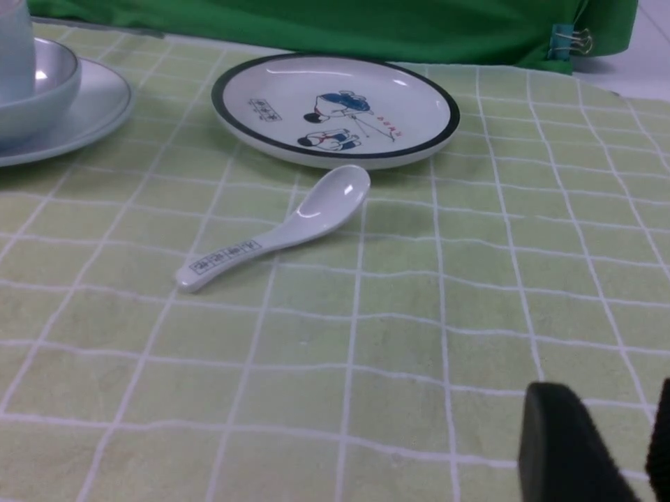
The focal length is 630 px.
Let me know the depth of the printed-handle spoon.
38.1 cm.

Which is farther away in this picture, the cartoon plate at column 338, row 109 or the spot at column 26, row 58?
The cartoon plate at column 338, row 109.

